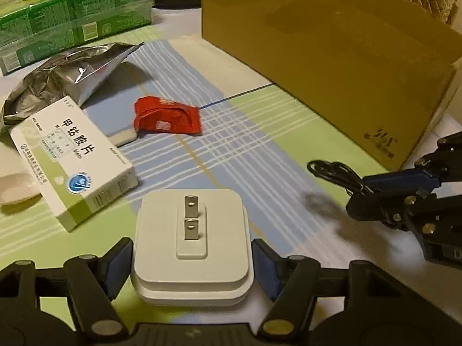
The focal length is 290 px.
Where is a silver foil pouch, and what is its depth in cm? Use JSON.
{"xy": [73, 73], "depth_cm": 27.7}
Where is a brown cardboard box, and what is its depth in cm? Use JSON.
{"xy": [354, 49], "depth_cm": 22.1}
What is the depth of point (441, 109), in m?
0.21
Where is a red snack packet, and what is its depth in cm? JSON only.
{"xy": [156, 115], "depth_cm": 27.1}
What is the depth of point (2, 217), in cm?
21.5
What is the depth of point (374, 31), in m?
0.19
